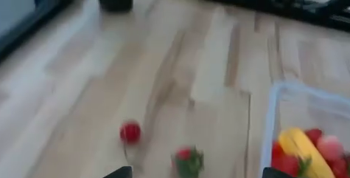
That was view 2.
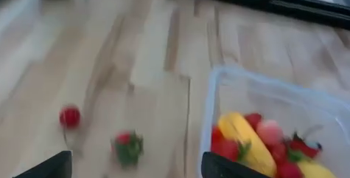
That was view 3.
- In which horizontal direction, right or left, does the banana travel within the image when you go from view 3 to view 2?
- Right.
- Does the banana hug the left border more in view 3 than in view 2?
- Yes.
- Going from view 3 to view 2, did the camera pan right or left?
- Left.
